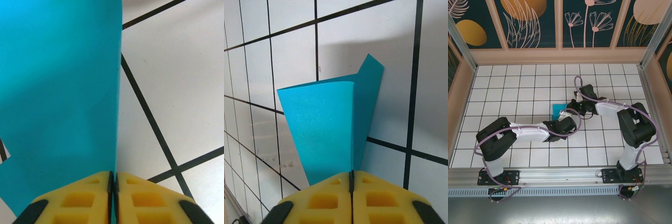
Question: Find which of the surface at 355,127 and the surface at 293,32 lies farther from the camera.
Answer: The surface at 293,32.

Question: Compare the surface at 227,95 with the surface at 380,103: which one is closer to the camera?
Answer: The surface at 380,103.

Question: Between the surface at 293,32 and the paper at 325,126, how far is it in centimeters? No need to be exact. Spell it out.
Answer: Thirteen centimetres.

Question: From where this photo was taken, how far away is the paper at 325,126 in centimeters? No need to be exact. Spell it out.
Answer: Twelve centimetres.

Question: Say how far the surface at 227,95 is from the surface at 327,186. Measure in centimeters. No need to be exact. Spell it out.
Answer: Forty-six centimetres.

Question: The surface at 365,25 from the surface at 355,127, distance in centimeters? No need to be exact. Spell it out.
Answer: Eight centimetres.

